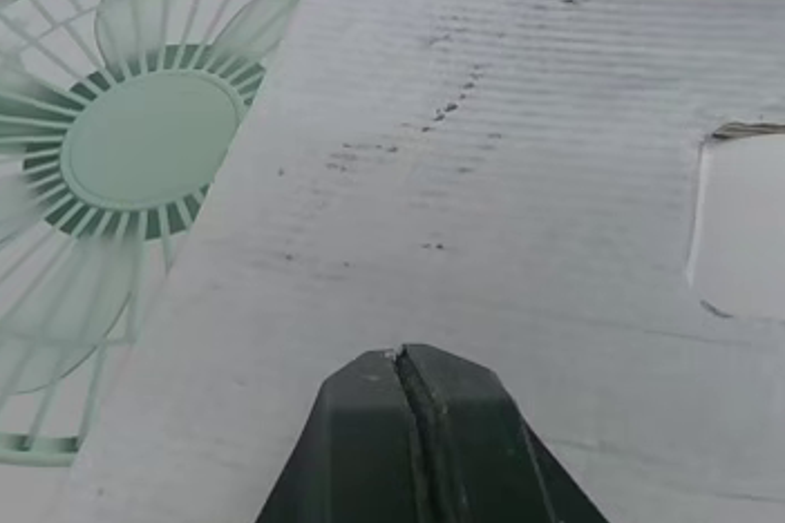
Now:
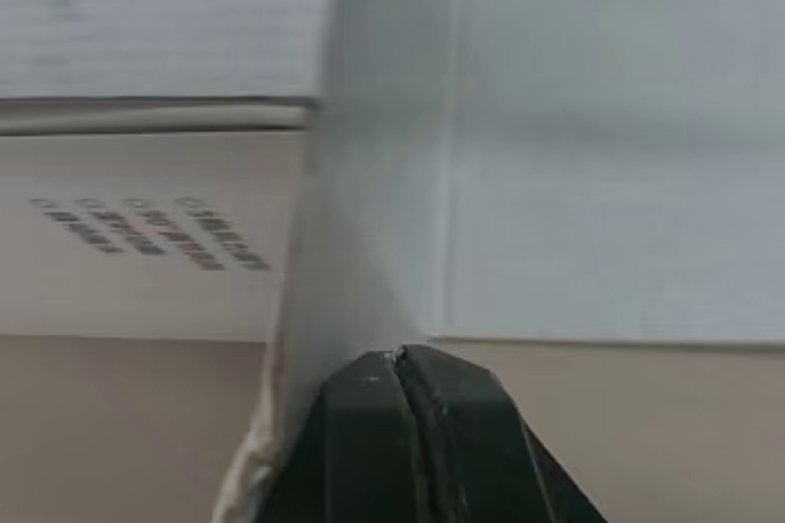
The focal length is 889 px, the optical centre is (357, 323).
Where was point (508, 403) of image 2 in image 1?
on the gripper
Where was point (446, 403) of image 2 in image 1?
on the gripper
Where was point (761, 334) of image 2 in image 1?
out of view
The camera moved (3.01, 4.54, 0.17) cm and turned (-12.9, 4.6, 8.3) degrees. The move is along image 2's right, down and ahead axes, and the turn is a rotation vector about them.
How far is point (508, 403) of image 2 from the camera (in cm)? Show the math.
Same point in image 1: it moves with the camera, so can't triangulate
Depth by eye ≈ 7.5 cm
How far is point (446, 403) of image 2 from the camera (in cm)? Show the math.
Same point in image 1: it moves with the camera, so can't triangulate
Depth by eye ≈ 7.4 cm
